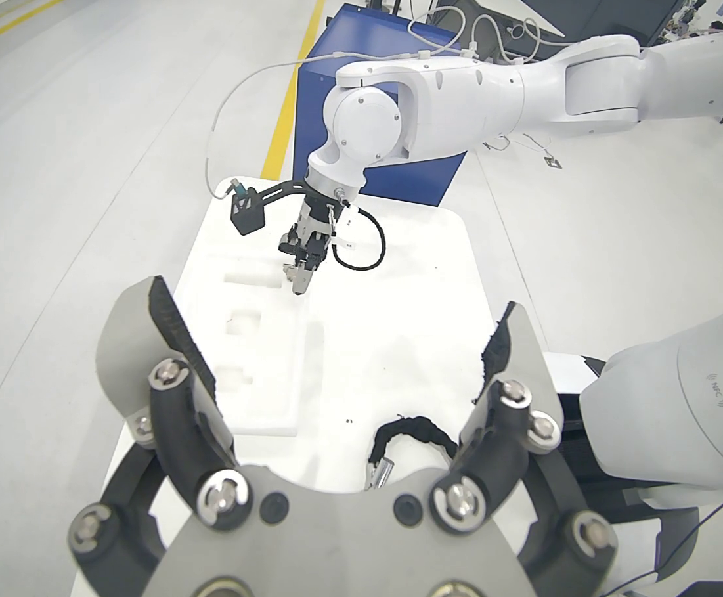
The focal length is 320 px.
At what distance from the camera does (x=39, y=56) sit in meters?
1.82

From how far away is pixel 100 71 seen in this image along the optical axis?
6.048 feet

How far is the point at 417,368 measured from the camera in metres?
0.55

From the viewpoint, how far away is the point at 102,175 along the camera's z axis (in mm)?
1391

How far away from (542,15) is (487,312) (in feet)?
14.32

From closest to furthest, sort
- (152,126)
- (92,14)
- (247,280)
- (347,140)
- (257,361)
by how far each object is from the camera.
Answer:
(347,140) → (257,361) → (247,280) → (152,126) → (92,14)

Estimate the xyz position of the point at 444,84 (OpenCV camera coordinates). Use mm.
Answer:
(88, -226, 322)

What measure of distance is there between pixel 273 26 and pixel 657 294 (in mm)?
3707

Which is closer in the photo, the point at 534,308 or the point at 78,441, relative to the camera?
the point at 78,441

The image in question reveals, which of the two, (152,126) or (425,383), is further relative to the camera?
(152,126)

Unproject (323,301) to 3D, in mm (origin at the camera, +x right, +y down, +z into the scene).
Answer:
(-71, 5, 581)

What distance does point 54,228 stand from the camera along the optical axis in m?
1.18

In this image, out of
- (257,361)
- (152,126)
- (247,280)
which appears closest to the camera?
(257,361)

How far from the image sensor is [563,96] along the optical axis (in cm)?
34.4

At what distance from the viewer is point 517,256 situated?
1745mm

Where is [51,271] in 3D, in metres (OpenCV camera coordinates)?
(-1.197, -0.102, 1.090)

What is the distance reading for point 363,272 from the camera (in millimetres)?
640

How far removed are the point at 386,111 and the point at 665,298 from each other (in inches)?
91.75

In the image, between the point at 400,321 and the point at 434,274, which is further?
the point at 434,274

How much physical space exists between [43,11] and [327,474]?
430.2 cm

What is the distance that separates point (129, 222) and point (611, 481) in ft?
6.25

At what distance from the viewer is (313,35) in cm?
275.8

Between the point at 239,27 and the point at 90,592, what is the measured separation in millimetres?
3676
